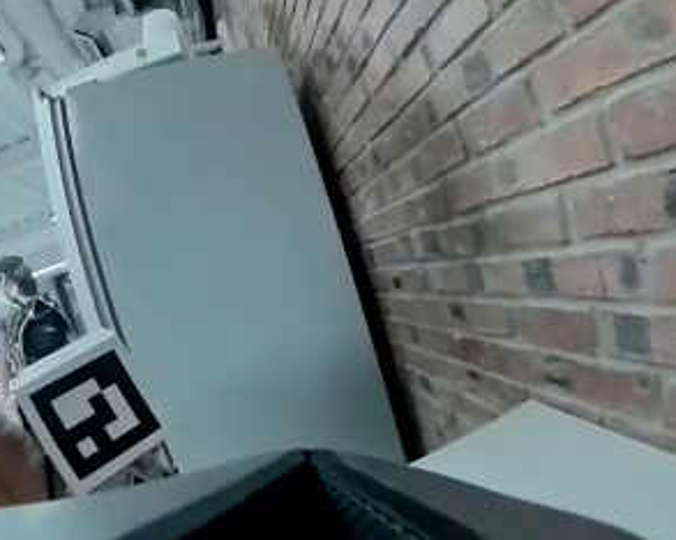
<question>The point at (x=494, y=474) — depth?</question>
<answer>31.5 cm</answer>
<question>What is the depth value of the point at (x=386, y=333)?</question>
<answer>83.4 cm</answer>
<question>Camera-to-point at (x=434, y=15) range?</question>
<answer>36.6 cm</answer>
